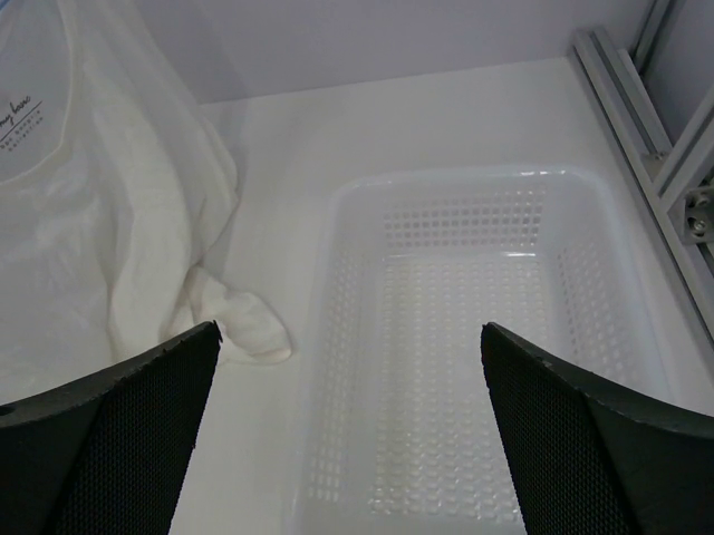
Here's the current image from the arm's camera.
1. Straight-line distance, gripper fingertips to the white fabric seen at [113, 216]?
41.2 cm
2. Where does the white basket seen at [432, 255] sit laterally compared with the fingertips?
9.1 cm right
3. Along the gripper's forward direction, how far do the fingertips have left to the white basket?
25.6 cm
